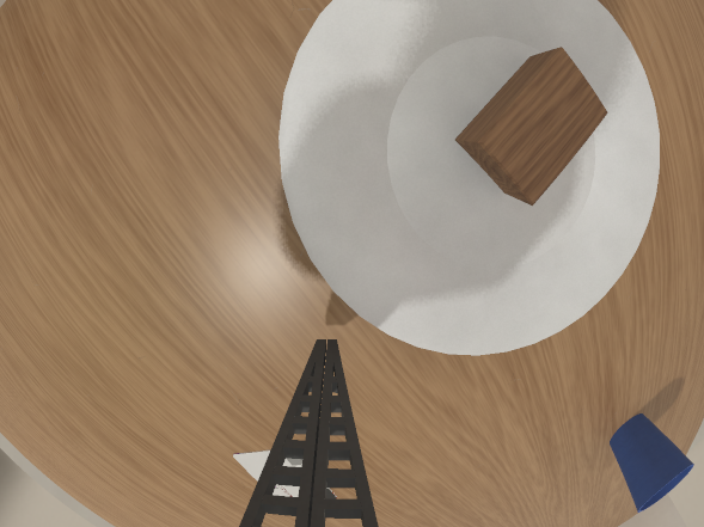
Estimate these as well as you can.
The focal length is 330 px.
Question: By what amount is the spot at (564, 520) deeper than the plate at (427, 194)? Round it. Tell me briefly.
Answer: 0.19 metres more distance.

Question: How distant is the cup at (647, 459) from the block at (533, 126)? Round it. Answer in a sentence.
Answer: The distance is about 0.31 metres.

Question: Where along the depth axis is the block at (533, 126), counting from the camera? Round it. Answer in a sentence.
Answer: I'd estimate 0.10 metres.

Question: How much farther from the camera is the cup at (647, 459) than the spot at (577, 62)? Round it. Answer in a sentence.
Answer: My estimate is 0.07 metres.

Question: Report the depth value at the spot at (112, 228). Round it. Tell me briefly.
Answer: 0.14 metres.

